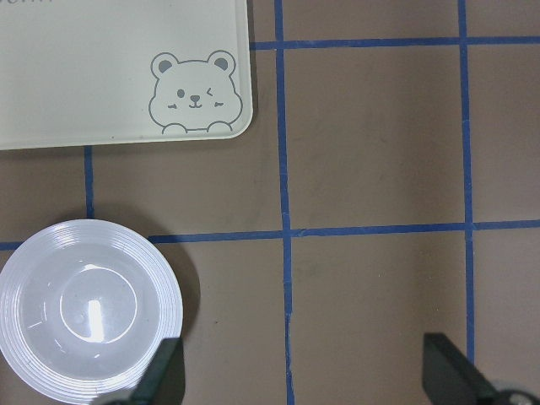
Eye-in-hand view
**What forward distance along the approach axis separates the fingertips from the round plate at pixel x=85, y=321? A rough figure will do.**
316mm

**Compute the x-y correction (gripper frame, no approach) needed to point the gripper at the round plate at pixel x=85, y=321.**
left by 245mm; down by 126mm

